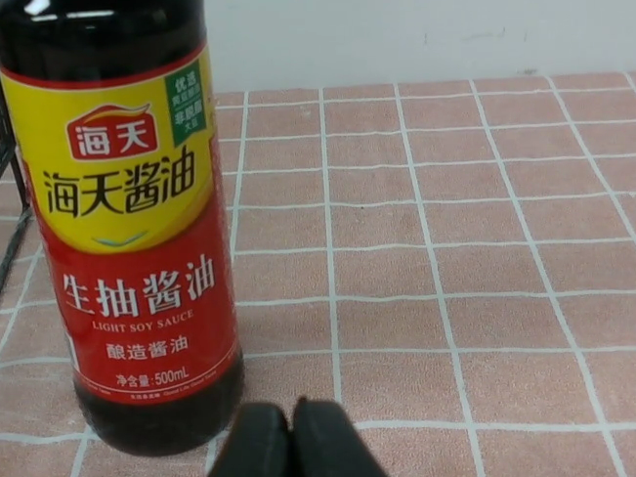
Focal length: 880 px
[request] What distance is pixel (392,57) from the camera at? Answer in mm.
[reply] 597
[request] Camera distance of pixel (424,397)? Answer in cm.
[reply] 34.9
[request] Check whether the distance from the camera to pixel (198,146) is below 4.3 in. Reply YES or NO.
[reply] NO
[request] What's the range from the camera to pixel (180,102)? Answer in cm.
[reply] 23.8
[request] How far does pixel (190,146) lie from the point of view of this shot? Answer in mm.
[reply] 248
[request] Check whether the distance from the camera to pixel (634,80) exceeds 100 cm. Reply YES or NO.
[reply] NO
